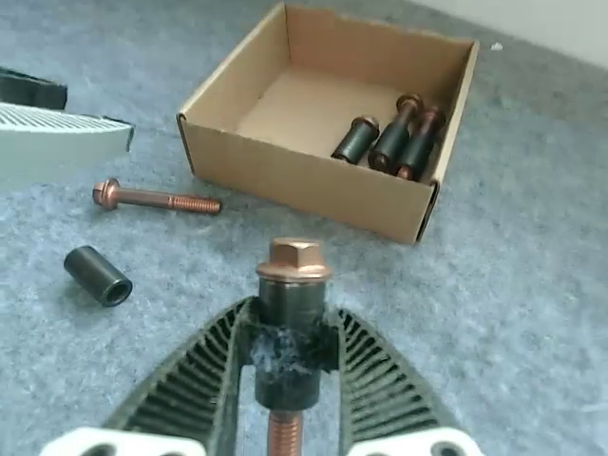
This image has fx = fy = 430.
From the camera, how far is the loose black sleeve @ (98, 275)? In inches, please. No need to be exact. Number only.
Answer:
9
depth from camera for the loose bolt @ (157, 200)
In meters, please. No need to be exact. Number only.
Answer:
0.26
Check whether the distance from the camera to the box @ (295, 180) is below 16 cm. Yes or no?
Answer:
No.
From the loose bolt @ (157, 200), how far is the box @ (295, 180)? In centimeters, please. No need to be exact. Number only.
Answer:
9
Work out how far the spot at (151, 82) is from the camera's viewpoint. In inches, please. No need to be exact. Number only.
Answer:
14
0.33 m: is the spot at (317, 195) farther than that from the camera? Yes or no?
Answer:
No.
